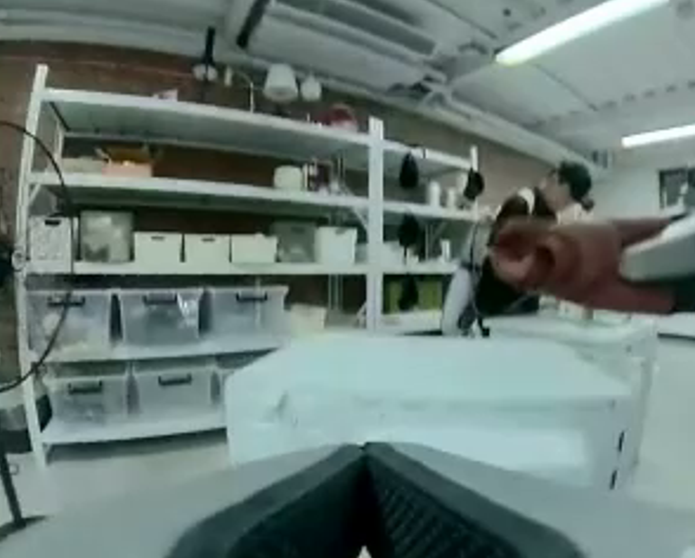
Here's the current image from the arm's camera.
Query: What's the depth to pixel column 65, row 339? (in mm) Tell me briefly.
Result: Pixel column 65, row 339 is at a depth of 1475 millimeters.
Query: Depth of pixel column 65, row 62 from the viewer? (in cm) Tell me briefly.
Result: Looking through the camera, pixel column 65, row 62 is about 184.8 centimeters away.
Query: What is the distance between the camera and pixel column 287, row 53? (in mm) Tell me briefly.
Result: From the lens, pixel column 287, row 53 is about 2389 millimeters away.
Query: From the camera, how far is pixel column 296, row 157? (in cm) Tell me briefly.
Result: Pixel column 296, row 157 sits 267.7 centimeters from the camera.
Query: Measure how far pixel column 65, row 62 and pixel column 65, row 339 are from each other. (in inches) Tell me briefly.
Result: Pixel column 65, row 339 lies at a distance from pixel column 65, row 62 of about 73.9 inches.
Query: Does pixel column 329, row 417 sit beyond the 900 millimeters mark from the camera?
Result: No.
